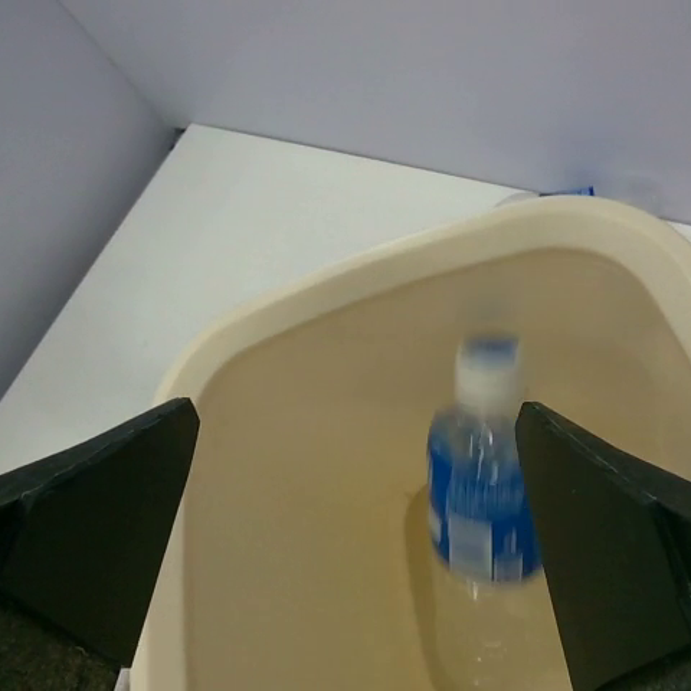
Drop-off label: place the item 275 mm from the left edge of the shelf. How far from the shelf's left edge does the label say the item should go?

275 mm

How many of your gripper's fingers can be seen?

Two

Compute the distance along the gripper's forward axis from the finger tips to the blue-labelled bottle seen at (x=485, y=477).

0.039 metres.

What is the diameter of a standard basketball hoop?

18 inches (about 46 cm)

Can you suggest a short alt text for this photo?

Gripper reaching for a bottle in a cream tub

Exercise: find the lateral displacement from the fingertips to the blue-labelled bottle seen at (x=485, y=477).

Right by 0.056 metres.

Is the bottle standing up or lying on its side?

The bottle is standing upright.

